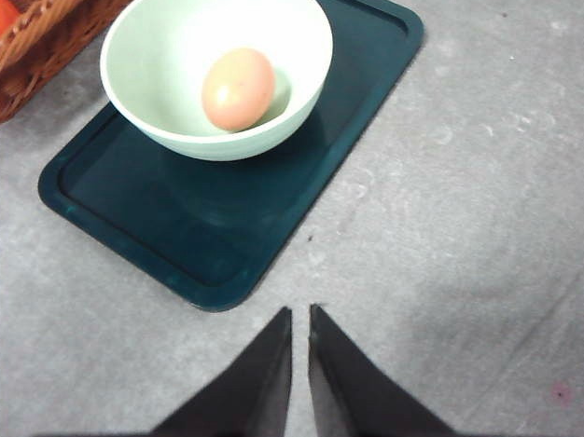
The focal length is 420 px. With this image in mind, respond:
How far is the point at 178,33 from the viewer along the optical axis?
0.289m

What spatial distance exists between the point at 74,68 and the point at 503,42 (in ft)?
1.069

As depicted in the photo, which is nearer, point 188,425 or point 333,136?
point 188,425

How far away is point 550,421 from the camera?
216 millimetres

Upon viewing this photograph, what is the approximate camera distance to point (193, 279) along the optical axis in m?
0.247

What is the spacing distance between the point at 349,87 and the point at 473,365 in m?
0.199

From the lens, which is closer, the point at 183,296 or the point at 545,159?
the point at 183,296

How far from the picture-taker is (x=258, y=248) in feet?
0.836

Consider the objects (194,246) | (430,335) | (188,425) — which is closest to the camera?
(188,425)

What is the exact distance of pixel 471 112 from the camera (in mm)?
294

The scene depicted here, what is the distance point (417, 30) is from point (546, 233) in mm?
173

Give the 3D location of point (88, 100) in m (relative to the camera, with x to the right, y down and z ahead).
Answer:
(-0.149, -0.087, 0.313)

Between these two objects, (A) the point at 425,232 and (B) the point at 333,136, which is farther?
(B) the point at 333,136

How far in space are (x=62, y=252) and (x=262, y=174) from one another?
13.3cm

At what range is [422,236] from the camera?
0.260 meters

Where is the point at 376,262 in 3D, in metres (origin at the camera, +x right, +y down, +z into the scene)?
(0.051, 0.027, 0.254)

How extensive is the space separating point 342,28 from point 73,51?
0.673 feet

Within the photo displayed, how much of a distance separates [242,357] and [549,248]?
23.1 cm

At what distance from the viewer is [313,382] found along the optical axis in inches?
4.25

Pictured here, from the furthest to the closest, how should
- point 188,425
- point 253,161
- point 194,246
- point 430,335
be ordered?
point 253,161, point 194,246, point 430,335, point 188,425

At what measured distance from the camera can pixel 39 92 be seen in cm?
31.7

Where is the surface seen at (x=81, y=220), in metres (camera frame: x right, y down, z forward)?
(-0.131, 0.001, 0.268)

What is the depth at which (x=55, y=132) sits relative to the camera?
303 millimetres
